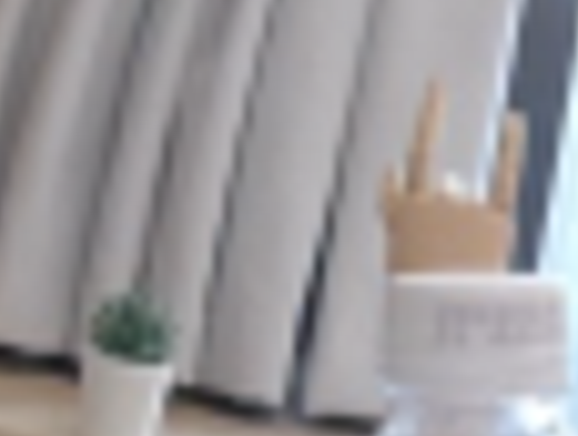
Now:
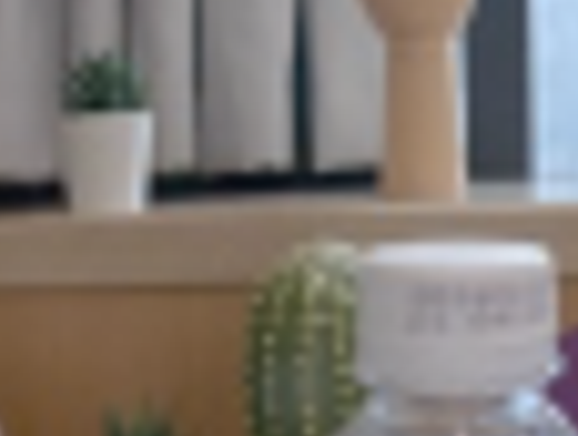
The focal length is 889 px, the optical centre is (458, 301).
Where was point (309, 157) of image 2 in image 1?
[302, 397]
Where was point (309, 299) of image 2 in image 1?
out of view
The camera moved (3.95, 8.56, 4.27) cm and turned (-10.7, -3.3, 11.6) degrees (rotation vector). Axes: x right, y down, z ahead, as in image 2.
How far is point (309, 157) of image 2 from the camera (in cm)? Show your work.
Match in image 1: (302, 397)
Lens distortion: small
With the camera's turn undone = (302, 397) rotated by (10.7, 3.3, -11.6) degrees = (360, 255)
Shift in y = 255 − 157 = 98 px
Pixels from centre = 255 − 301 = -46 px
Depth = (focal length × move down − pixels from centre × move ahead) / shift = (889 × 8.56 − (-46) × 4.27) / 98 = (7609.84 − (-196.42)) / 98 = 7806.26 / 98 = 79.7 cm
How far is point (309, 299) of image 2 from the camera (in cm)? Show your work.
Match in image 1: out of view, so can't triangulate
Depth ≈ 41.5 cm
